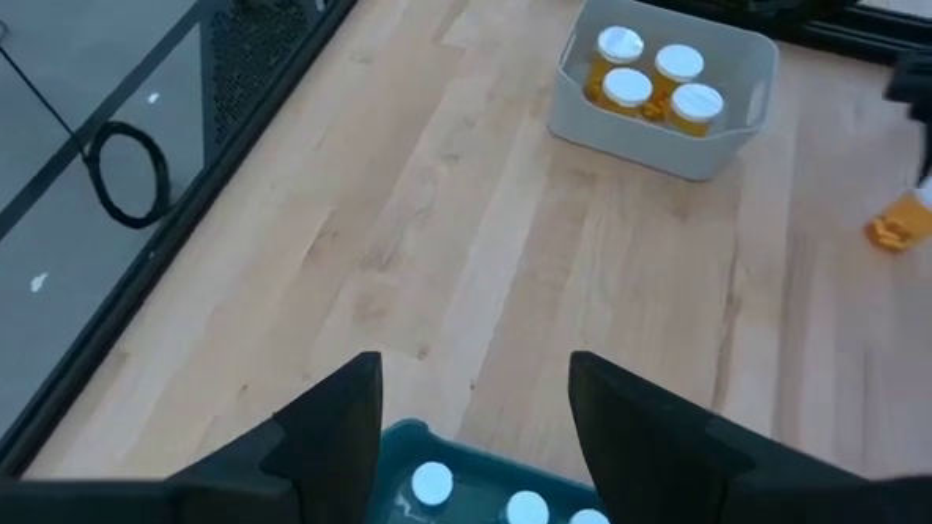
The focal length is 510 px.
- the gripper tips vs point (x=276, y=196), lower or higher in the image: lower
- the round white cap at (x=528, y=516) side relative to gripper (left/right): right
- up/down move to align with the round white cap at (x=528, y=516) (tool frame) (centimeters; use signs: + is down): 19.0
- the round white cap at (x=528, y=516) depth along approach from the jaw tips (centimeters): 15.6
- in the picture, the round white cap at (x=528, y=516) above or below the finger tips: below
